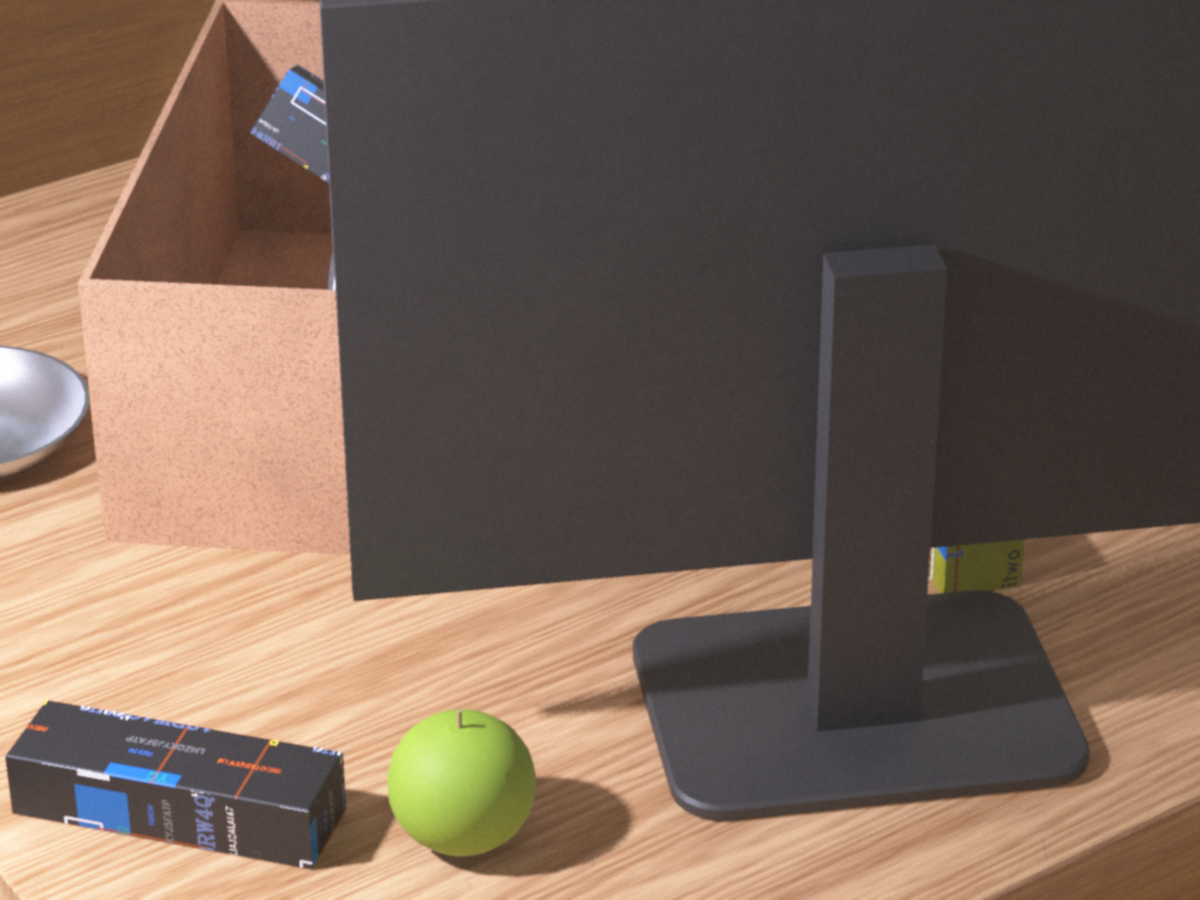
- Euclidean pixel (853,197)–the monitor at (772,344): 0.09 meters
- the monitor at (772,344) z-depth: 1.58 meters
- the box at (177,783) / pixel (936,758) distance: 0.39 meters
- the box at (177,783) camera range: 1.60 meters
- lens-to-pixel (145,789) distance: 1.60 meters
